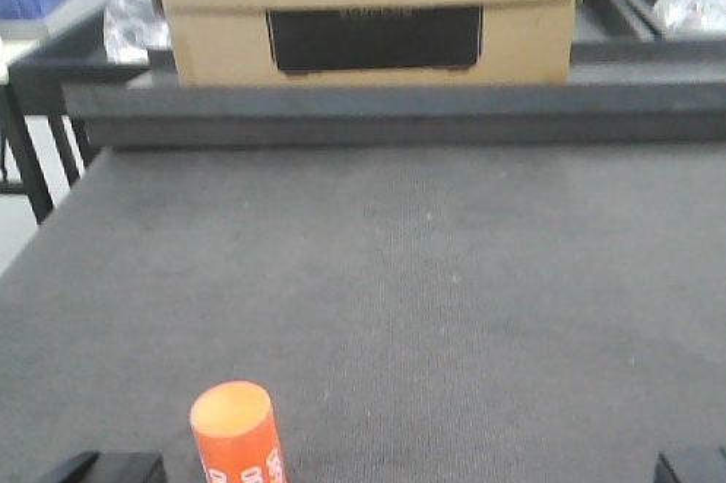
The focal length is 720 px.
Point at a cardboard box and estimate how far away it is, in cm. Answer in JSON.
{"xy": [247, 28], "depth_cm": 81.7}
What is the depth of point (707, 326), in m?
0.589
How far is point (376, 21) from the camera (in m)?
0.818
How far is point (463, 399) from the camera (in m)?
0.526
